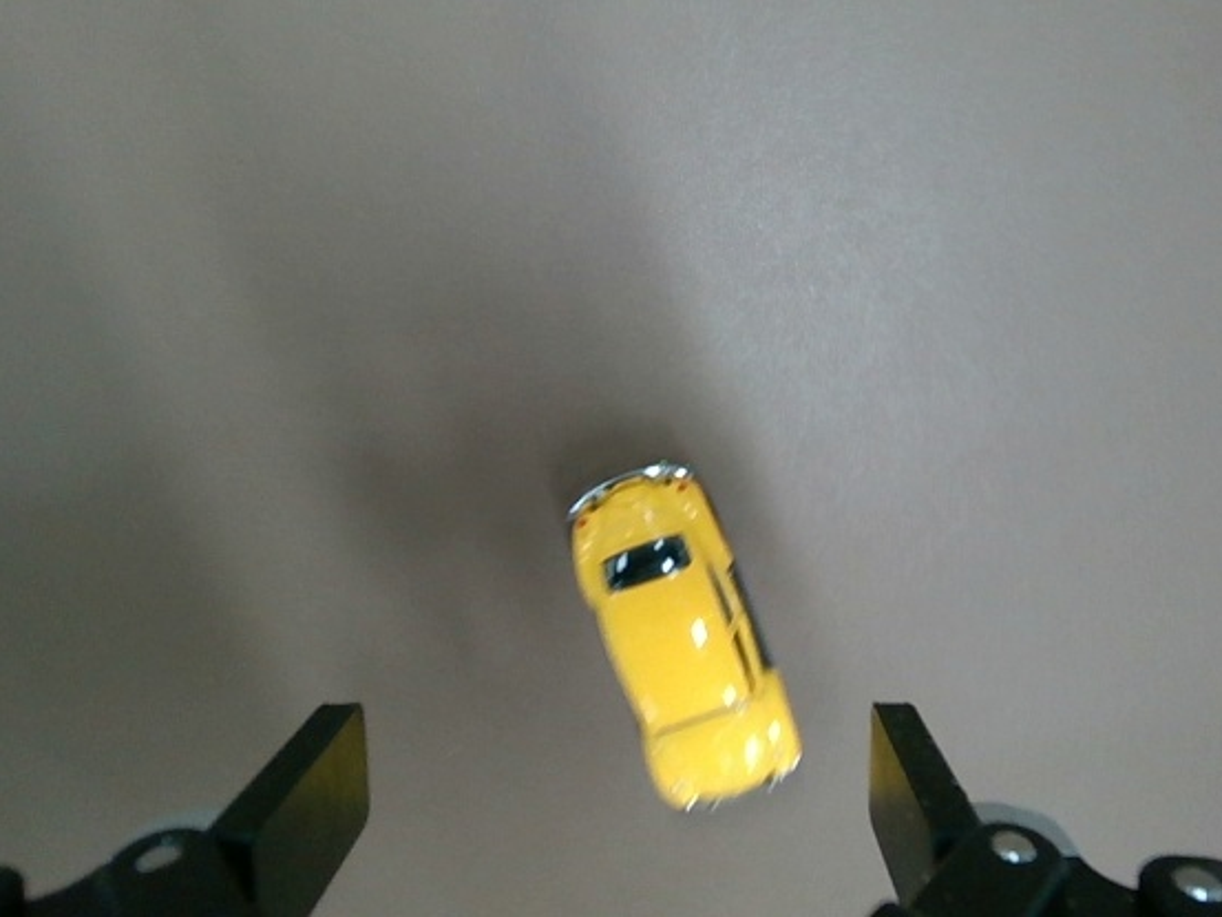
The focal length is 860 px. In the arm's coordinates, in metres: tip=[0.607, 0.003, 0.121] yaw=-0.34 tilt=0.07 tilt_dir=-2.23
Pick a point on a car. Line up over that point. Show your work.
Car: pixel (681, 635)
Where the gripper would land: (644, 570)
Error right in the image ≈ 0.010 m
Error up in the image ≈ -0.020 m
Image right, in the arm's axes = (cos(yaw), sin(yaw)) = (cos(-0.34), sin(-0.34)) = (0.943, -0.333)
Image up, in the arm's axes = (-sin(yaw), cos(yaw)) = (0.333, 0.943)
Move = error right · image right + error up · image up = 0.010 · (0.943, -0.333) + (-0.020) · (0.333, 0.943) = (0.003, -0.022) m
Target = tip + move = (0.607, 0.003) + (0.003, -0.022) = (0.610, -0.019) m
Distance to move = √(0.003² + (-0.022)²) = 0.022 m
Lined up before the move (within 0.02 m)? 0.022 ≥ 0.02, so no
